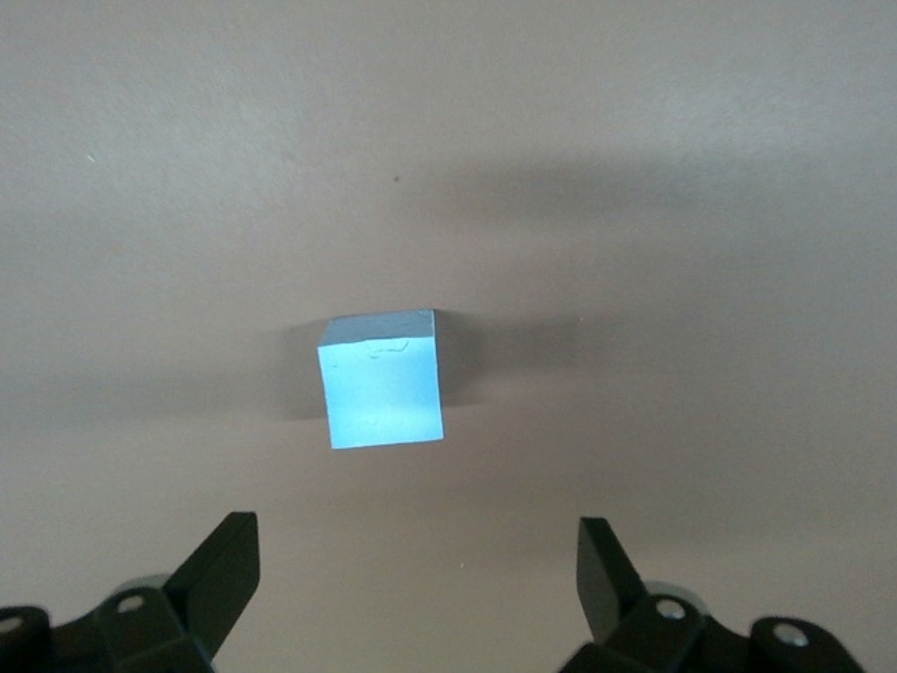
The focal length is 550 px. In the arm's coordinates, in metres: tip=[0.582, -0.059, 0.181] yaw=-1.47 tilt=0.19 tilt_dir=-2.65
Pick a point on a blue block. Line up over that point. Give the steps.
Blue block: at (379, 358)
Going straight down, the gripper lands at: (415, 397)
Error right in the picture ≈ -0.018 m
Error up in the picture ≈ 0.023 m
Picture right, in the arm's axes = (cos(yaw), sin(yaw)) = (cos(-1.47), sin(-1.47)) = (0.101, -0.995)
Picture up, in the arm's axes = (-sin(yaw), cos(yaw)) = (0.995, 0.101)
Move = error right × picture right + error up × picture up = -0.018 × (0.101, -0.995) + 0.023 × (0.995, 0.101) = (0.021, 0.020) m
Target = tip + move = (0.582, -0.059) + (0.021, 0.020) = (0.603, -0.039) m
Distance to move = √(0.021² + 0.020²) = 0.029 m
Lined up before the move (within 0.02 m)? 0.029 ≥ 0.02, so no
